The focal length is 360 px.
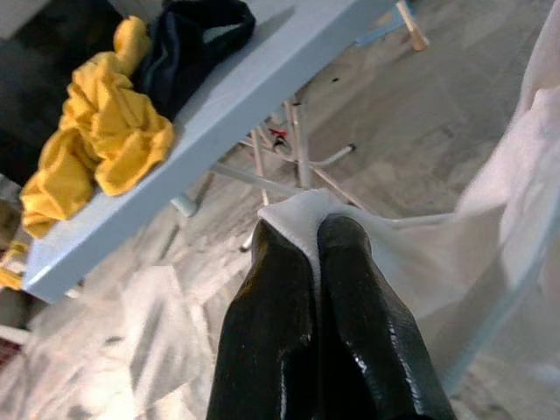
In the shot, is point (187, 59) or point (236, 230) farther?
point (236, 230)

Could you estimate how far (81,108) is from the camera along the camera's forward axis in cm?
51.2

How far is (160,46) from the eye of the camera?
1.678 feet

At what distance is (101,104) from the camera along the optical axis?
0.480 meters

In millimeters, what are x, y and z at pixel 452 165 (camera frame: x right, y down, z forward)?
(523, -133, 1079)

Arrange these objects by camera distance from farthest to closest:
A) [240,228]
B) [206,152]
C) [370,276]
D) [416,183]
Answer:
[240,228]
[416,183]
[206,152]
[370,276]

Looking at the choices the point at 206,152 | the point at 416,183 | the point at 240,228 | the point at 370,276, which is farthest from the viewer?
the point at 240,228

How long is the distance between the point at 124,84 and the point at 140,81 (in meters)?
0.028

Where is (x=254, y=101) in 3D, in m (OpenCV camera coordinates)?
(-0.035, -0.138, 0.456)

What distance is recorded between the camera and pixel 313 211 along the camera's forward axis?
0.090 metres

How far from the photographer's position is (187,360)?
1.178m

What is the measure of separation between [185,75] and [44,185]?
25.2 centimetres

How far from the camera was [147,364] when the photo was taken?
126.9 centimetres

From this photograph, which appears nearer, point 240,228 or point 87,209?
point 87,209

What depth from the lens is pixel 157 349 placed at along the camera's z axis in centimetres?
129.0

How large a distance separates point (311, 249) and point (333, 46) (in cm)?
45.5

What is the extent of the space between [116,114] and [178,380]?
3.178 feet

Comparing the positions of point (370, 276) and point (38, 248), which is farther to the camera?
point (38, 248)

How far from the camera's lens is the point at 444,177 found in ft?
3.513

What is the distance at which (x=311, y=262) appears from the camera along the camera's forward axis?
7.1cm

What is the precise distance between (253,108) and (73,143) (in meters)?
0.264

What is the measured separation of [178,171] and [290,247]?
409 millimetres

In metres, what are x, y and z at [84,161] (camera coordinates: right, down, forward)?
(-0.287, -0.070, 0.517)
